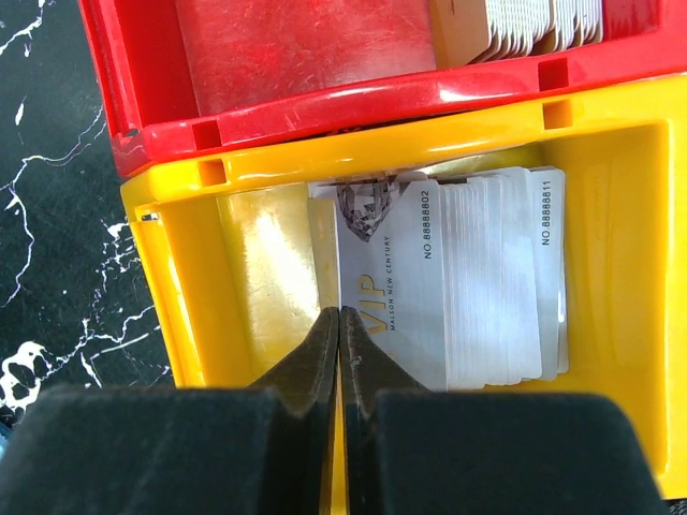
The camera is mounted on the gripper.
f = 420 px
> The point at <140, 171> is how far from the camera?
5.2 inches
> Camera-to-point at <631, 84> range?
4.0 inches
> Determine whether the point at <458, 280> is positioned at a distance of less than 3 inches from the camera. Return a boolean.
False
